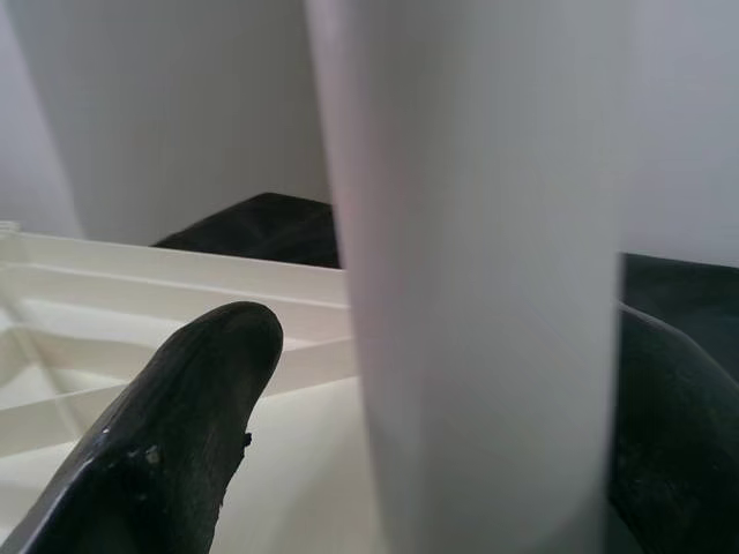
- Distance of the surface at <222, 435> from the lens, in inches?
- 2.8 inches
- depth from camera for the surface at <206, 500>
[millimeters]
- 67 millimeters
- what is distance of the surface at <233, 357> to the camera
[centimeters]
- 7.6 centimeters
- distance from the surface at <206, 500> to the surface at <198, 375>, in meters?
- 0.018 meters
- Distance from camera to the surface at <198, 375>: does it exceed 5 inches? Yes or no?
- No
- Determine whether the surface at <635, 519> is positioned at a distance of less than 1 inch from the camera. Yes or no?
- No
